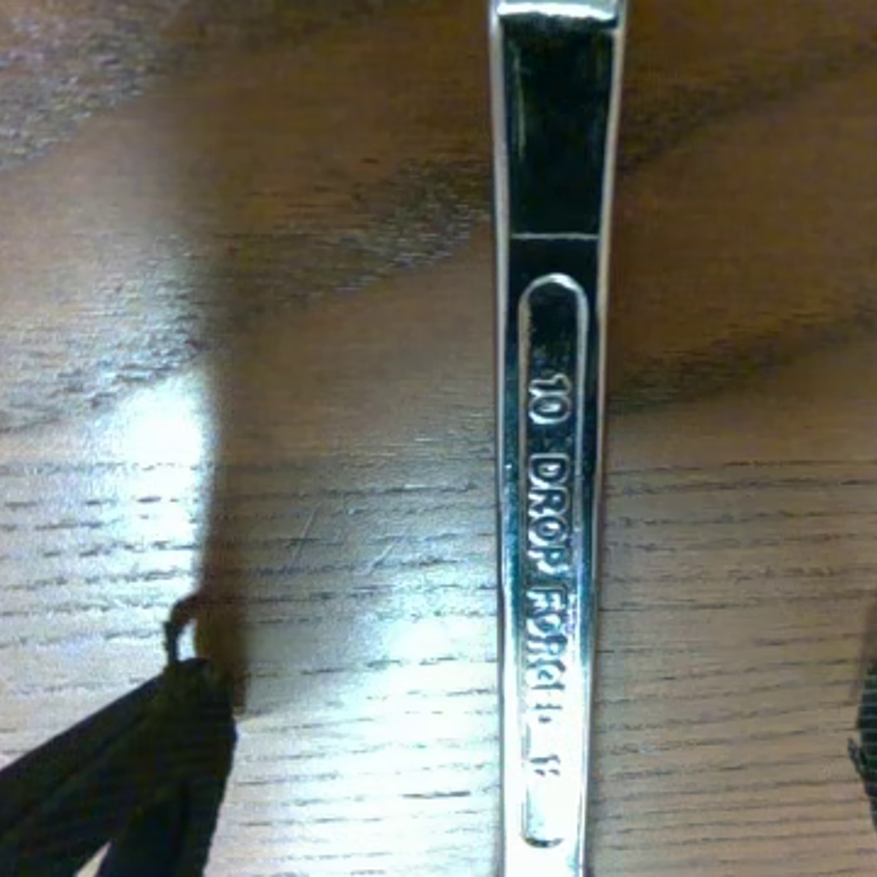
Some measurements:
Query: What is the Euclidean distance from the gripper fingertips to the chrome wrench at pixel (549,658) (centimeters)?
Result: approximately 1.2 cm
